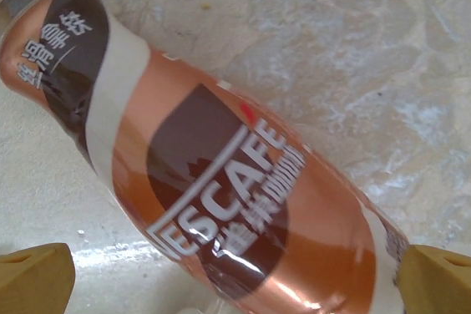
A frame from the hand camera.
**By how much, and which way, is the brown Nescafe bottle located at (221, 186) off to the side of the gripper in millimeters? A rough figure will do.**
4 to the left

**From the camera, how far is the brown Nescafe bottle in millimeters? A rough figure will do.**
83

